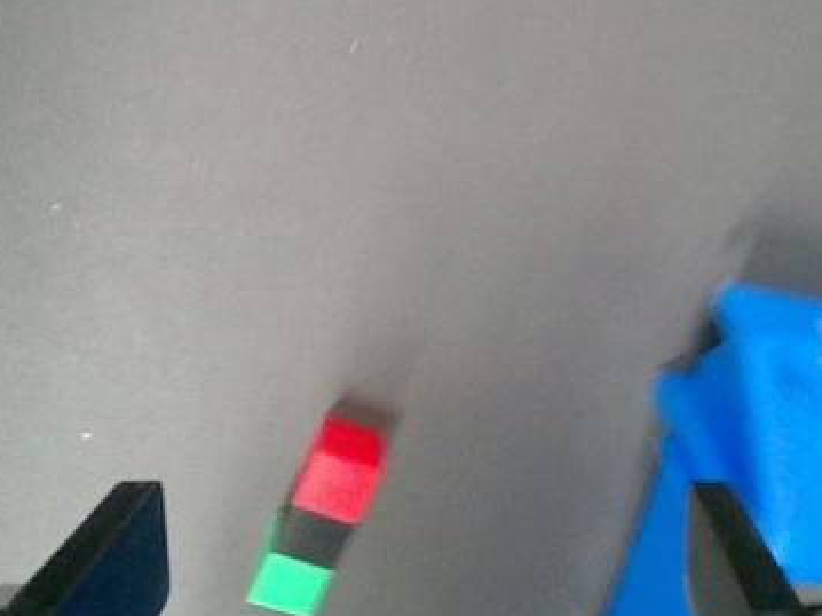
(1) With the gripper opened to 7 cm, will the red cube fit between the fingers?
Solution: yes
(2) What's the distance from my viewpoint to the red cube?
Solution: about 43.8 cm
